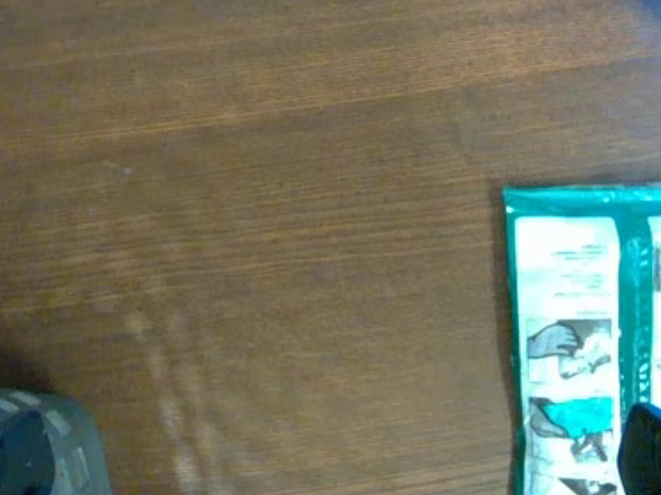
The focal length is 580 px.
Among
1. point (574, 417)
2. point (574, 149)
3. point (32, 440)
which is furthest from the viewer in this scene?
point (574, 149)

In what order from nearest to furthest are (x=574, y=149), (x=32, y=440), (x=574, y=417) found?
(x=32, y=440), (x=574, y=417), (x=574, y=149)

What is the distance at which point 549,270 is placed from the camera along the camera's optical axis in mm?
349

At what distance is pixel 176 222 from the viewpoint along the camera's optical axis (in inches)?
15.29

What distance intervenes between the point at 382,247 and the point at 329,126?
87 millimetres

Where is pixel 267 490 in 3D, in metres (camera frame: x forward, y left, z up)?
(0.379, 0.041, -0.159)

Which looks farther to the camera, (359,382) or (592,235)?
(359,382)

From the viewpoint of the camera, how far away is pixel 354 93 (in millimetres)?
380

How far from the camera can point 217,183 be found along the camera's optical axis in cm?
38.6

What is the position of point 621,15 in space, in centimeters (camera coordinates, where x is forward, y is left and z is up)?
(36.5, -18.8, 15.1)

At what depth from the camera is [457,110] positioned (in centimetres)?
37.3

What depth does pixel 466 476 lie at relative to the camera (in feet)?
1.207

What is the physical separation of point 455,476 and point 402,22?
29.7 cm

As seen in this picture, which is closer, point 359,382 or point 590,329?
point 590,329

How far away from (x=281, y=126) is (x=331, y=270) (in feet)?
0.331

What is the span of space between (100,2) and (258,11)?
11.2cm

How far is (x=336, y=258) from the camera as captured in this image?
378 millimetres

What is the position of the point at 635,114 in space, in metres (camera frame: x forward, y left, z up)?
(0.363, -0.196, 0.086)

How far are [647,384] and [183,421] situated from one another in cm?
29.3

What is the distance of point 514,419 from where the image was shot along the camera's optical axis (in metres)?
0.366

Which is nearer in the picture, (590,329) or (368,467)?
(590,329)

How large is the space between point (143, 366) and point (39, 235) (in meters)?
0.115

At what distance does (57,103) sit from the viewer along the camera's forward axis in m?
0.398
